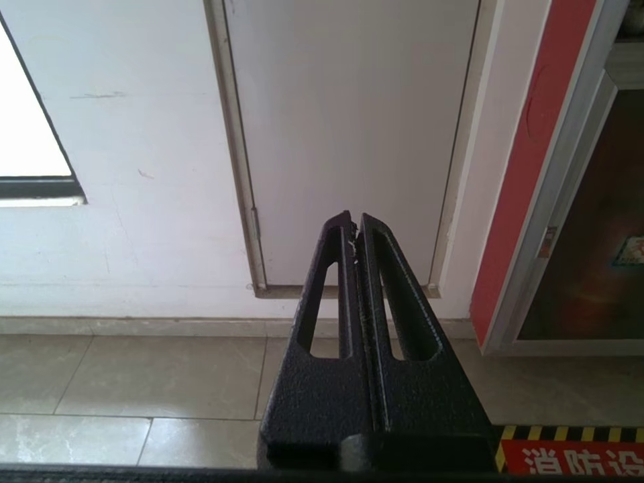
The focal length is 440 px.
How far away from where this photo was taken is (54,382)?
1.32m

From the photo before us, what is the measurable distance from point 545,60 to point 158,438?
129.4 cm

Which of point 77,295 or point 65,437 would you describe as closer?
point 65,437

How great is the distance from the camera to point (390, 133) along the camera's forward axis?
39.97 inches

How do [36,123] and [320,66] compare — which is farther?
[36,123]

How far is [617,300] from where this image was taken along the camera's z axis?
104.6 centimetres

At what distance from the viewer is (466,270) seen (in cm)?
123.1

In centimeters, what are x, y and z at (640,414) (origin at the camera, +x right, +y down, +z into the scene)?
(87.0, 47.3, 117.9)

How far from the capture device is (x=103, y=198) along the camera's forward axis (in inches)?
44.12

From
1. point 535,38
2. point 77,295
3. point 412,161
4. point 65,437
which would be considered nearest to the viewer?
point 535,38

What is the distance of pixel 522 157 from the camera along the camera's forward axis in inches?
36.43

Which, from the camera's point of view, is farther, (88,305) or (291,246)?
(88,305)

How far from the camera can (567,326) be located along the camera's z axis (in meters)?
1.11

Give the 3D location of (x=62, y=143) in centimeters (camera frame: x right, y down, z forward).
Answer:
(-61.7, -23.3, 102.4)

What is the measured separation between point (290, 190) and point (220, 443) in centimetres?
70.9

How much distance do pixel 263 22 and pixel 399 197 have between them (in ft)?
1.71

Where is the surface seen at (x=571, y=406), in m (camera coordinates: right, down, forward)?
(0.696, 0.460, 1.207)

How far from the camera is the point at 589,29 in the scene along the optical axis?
68.8cm

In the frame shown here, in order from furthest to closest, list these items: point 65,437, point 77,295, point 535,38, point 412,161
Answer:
1. point 77,295
2. point 65,437
3. point 412,161
4. point 535,38

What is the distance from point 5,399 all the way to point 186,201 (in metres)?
0.86

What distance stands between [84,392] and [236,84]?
102.2cm

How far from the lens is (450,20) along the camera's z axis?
860mm

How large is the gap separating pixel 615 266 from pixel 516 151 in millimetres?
344
